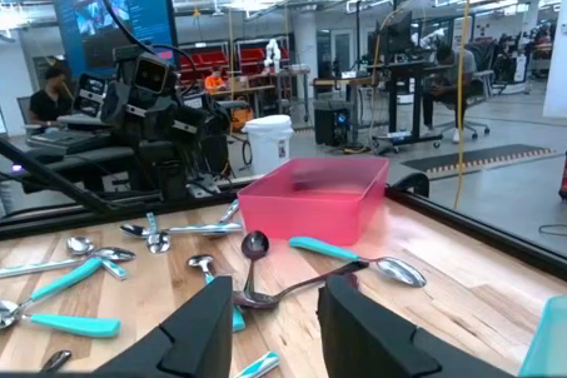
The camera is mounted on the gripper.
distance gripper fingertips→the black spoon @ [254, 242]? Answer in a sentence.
The distance separating the black spoon @ [254, 242] from the fingertips is 17.4 inches.
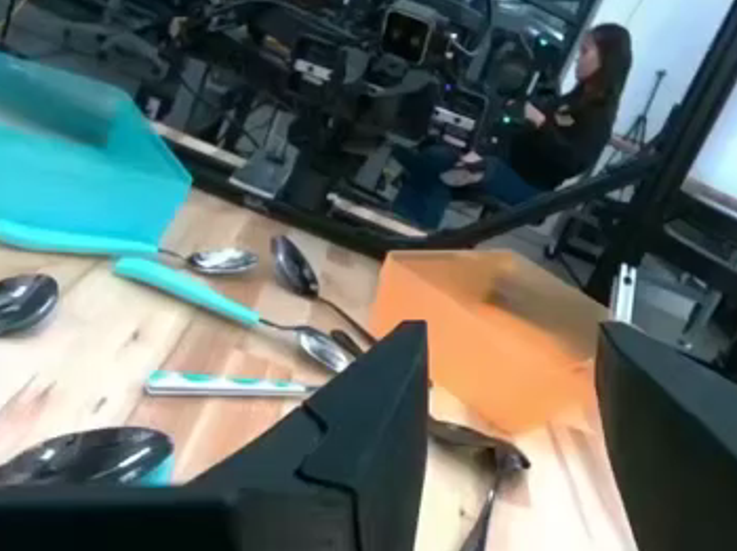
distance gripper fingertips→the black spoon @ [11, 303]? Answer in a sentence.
The distance separating the black spoon @ [11, 303] from the fingertips is 14.7 inches.
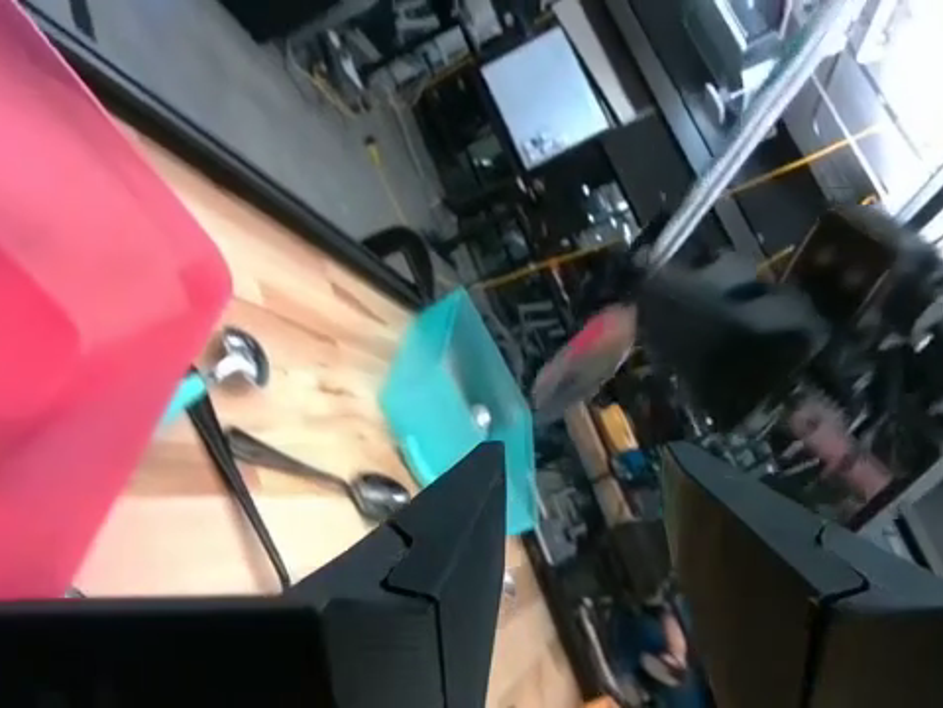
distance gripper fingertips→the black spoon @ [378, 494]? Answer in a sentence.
The distance separating the black spoon @ [378, 494] from the fingertips is 14.1 inches.
